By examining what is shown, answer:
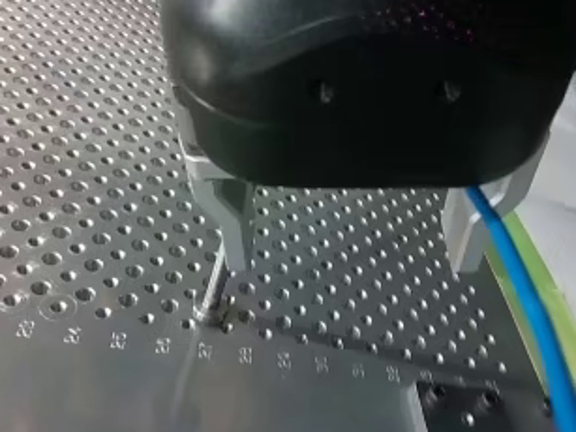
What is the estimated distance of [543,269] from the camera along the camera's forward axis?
1.343 feet

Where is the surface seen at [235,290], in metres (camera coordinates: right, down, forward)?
(-0.029, 0.040, 0.310)

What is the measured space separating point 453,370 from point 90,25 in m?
0.399

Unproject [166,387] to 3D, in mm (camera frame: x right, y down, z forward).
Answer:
(-54, 76, 254)

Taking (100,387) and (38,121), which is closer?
(100,387)

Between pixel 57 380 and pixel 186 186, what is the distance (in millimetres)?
157

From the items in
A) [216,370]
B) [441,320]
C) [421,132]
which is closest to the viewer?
[421,132]

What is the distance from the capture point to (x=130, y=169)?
361 millimetres

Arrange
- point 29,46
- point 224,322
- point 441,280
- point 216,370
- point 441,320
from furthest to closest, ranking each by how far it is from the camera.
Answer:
1. point 29,46
2. point 441,280
3. point 441,320
4. point 224,322
5. point 216,370

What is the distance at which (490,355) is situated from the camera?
1.075 feet

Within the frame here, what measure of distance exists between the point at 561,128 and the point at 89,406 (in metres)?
0.643

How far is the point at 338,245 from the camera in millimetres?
364

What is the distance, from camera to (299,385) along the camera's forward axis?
0.902ft

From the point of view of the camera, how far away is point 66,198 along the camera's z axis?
0.327 meters

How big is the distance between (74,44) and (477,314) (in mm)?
363

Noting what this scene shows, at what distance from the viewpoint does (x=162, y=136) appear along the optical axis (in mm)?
400

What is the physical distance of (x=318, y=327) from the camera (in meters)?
0.310

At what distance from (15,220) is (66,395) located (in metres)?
0.109

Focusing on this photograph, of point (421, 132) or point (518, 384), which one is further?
point (518, 384)

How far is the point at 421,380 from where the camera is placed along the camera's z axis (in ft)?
0.980

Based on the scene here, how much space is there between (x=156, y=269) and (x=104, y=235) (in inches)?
1.42

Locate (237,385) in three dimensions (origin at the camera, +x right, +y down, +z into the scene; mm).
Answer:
(-24, 79, 265)
